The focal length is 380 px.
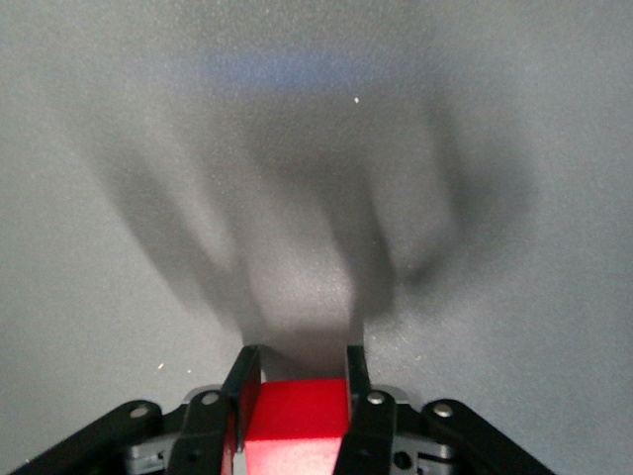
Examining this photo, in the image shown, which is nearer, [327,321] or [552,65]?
[552,65]

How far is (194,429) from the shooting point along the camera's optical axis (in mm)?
98

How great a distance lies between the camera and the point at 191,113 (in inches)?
4.69

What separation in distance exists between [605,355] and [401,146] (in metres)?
0.119

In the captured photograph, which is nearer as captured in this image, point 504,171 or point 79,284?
point 504,171

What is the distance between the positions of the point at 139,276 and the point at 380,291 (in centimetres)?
9.1

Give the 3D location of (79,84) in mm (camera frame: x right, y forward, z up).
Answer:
(-74, 117, 48)

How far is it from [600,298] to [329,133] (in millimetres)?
116

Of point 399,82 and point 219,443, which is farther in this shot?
point 399,82

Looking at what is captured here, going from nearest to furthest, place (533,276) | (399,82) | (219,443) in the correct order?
(219,443) → (399,82) → (533,276)

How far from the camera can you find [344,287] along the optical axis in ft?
0.467

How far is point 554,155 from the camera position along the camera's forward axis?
11.9 cm

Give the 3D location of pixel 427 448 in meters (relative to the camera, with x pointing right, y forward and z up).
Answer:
(0.029, 0.102, -0.056)

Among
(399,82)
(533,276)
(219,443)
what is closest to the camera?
(219,443)

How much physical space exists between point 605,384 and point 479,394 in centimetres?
5.0

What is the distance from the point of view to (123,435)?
0.326 ft

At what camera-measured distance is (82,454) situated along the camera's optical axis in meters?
0.093

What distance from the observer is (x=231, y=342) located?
156mm

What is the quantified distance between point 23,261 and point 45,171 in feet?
0.132

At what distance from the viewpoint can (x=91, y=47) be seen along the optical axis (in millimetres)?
113

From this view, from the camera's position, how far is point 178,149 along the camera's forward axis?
124 millimetres

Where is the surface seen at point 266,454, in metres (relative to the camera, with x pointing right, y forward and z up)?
(-0.017, 0.122, -0.069)

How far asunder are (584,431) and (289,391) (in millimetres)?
133
